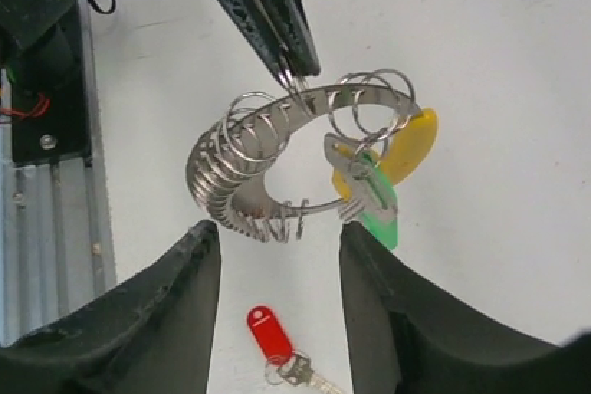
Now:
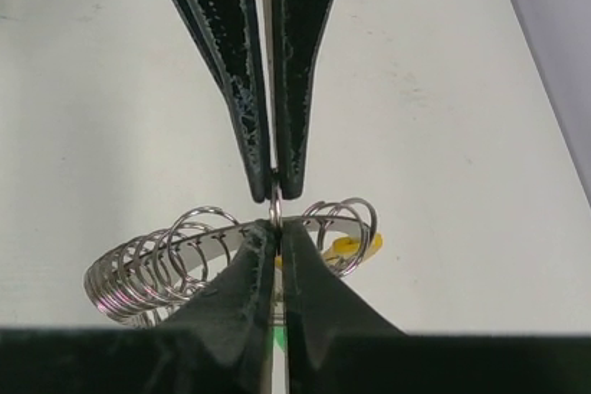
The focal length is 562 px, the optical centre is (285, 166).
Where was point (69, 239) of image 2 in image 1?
hidden
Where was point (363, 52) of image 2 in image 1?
out of view
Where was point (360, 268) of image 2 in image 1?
[518, 183]
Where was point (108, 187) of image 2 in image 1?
hidden
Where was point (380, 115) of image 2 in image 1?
[503, 30]
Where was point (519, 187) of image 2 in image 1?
out of view
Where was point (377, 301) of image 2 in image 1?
[544, 210]
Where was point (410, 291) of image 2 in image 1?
[580, 192]
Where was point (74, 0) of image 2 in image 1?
[191, 24]
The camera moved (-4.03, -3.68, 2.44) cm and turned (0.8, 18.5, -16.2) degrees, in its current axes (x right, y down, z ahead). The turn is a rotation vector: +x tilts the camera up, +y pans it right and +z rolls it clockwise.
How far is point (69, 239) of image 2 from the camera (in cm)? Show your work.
Same point in image 1: hidden, so can't triangulate
Depth ≈ 41.1 cm
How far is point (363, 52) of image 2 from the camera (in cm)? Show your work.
Same point in image 1: out of view, so can't triangulate
Depth ≈ 63.4 cm
